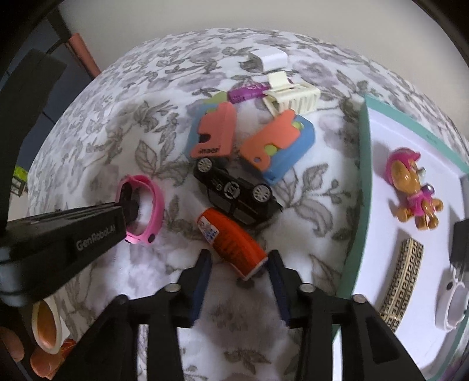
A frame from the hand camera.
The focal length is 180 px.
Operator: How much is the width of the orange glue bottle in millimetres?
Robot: about 22mm
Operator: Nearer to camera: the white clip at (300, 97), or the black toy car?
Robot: the black toy car
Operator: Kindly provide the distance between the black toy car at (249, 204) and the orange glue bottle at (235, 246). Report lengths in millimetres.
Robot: about 28mm
